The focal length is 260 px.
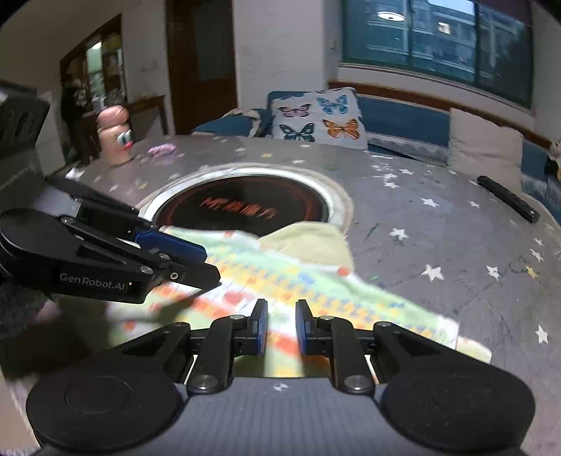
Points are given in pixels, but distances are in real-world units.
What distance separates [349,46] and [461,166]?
170.7cm

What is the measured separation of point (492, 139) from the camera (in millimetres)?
1179

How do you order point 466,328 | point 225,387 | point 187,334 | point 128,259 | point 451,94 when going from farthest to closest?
point 451,94 > point 466,328 > point 128,259 > point 187,334 > point 225,387

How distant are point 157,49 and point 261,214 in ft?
9.799

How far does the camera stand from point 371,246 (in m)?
0.263

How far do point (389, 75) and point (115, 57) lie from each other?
347.8cm

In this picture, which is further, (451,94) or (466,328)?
(451,94)

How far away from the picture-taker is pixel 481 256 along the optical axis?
0.241 meters

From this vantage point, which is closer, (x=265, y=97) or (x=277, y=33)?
(x=277, y=33)

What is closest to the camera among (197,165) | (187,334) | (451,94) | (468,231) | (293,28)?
(187,334)

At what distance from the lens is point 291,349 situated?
0.487 ft

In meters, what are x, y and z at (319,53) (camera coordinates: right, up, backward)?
(0.301, 1.473, -1.607)

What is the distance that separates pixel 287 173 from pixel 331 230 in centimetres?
21.0

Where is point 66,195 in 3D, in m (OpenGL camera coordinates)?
(-0.153, 0.034, -0.136)

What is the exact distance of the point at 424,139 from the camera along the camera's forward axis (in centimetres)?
150.8

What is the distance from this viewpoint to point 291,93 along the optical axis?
1720 mm

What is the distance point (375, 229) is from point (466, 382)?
0.256 m

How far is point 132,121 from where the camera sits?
2.690m

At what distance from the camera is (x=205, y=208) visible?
34.7 centimetres

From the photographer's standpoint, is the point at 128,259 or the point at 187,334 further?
the point at 128,259

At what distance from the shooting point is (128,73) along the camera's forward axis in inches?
91.21

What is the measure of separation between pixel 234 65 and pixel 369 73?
4.093 feet

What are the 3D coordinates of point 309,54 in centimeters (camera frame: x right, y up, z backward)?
(22.5, 148.2, -163.8)
